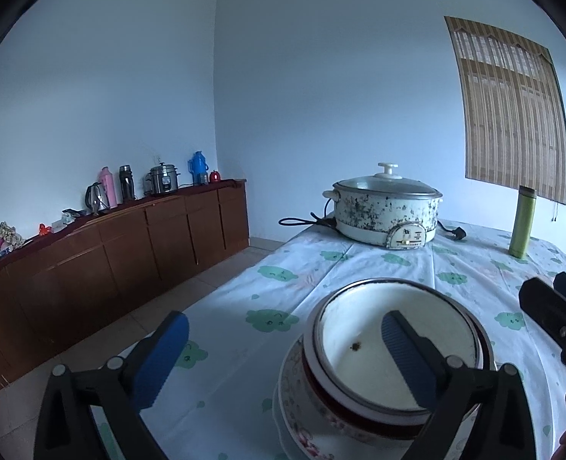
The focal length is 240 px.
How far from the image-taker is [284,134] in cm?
212.9

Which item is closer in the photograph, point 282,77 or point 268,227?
point 282,77

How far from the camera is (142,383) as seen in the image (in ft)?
0.19

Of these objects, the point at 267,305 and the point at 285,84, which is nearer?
the point at 267,305

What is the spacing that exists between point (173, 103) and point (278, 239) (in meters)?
1.88

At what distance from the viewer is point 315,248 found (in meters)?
0.49

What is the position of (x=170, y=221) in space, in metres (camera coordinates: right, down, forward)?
(-0.931, -0.086, 1.780)

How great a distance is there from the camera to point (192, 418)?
13.7cm

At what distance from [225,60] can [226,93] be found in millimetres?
465

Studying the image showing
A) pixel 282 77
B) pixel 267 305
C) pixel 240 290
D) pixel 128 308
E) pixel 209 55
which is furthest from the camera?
pixel 209 55

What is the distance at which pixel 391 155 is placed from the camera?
167.8 cm

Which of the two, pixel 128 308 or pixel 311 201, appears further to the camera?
pixel 311 201

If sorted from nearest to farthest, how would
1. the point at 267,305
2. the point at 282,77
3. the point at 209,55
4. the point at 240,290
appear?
the point at 267,305, the point at 240,290, the point at 282,77, the point at 209,55

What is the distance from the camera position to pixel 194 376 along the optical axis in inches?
7.23

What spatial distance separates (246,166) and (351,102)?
1.29 metres

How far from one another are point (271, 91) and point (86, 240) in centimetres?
207.9

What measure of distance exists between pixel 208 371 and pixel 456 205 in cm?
199.2

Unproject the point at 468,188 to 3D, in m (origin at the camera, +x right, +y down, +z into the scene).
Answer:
(1.464, -0.360, 1.403)

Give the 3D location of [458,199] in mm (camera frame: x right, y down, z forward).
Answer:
(1399, -271, 1474)

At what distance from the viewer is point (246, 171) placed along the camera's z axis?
2.48 metres

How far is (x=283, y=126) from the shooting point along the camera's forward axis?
210.5 centimetres

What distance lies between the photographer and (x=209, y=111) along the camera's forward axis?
2429 millimetres

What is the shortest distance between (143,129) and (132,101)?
0.32 m
